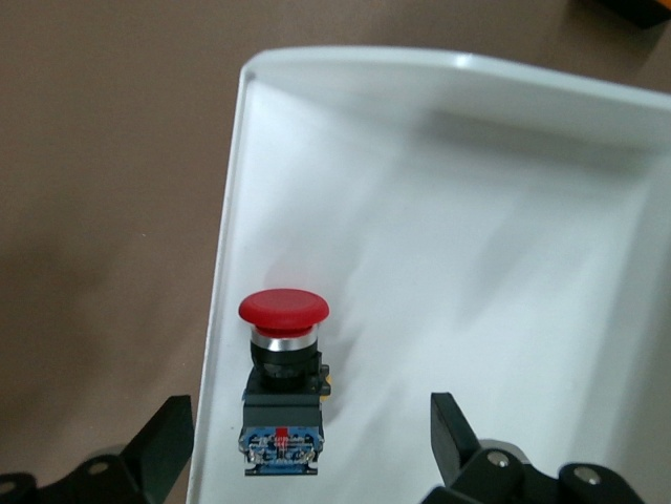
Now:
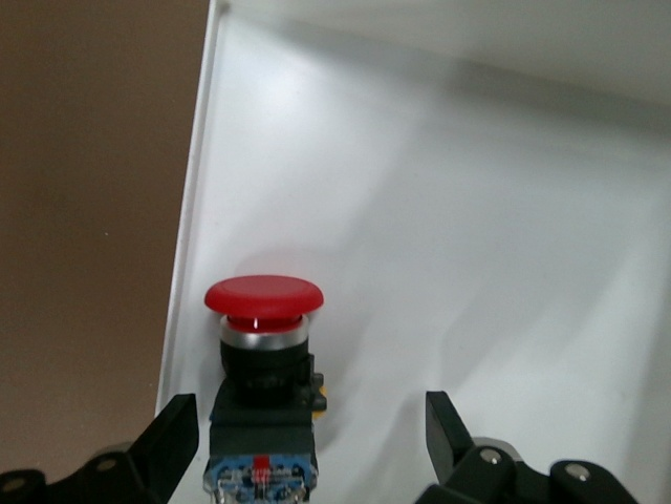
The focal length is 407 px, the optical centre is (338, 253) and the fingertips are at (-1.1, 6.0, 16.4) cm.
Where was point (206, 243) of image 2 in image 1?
[238, 262]
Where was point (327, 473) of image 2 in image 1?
[332, 441]
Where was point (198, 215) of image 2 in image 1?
[232, 243]
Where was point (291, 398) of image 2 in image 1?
[304, 385]
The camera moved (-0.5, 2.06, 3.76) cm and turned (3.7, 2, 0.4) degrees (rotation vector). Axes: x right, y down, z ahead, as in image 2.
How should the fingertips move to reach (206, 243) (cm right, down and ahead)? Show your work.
Match in image 1: (238, 262)
Lens distortion: small
Corrected for the turn = (238, 262) rotated by (-3.7, -2, -0.4) degrees = (223, 289)
Disparity in y = 289 − 243 = 46 px
Pixels from centre = 289 − 253 = 36 px
Depth = (focal length × move down − pixels from centre × move ahead) ÷ disparity = (407 × 2.06 − 36 × 3.76) ÷ 46 = (838.42 − 135.36) ÷ 46 = 703.06 ÷ 46 = 15.3 cm
Right of the camera = (x − centre x) × depth ÷ focal length = (206 − 338) × 15.3 ÷ 407 = -5.0 cm
Down from the camera = (y − centre y) × depth ÷ focal length = (243 − 253) × 15.3 ÷ 407 = -0.4 cm
From the fingertips = (right, down, depth) − fingertips = (-5.0, -0.4, 15.3) − (-1.1, 6.0, 16.4) = (-3.9, -6.4, -1.1) cm
Would closing now pinch that exact spot? no
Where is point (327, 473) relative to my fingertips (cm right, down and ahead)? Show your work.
Match in image 1: (332, 441)
Lens distortion: small
Corrected for the turn = (332, 441) rotated by (-3.7, -2, -0.4) degrees = (319, 474)
Disparity in x = 319 − 327 = -8 px, too small to triangulate
Depth ≈ 16.8 cm
Right of the camera = (x − centre x) × depth ÷ focal length = (327 − 338) × 16.8 ÷ 407 = -0.5 cm
Down from the camera = (y − centre y) × depth ÷ focal length = (473 − 253) × 16.8 ÷ 407 = 9.1 cm
From the fingertips = (right, down, depth) − fingertips = (-0.5, 9.1, 16.8) − (-1.1, 6.0, 16.4) = (0.6, 3.1, 0.4) cm
Would closing now pinch that exact spot? no
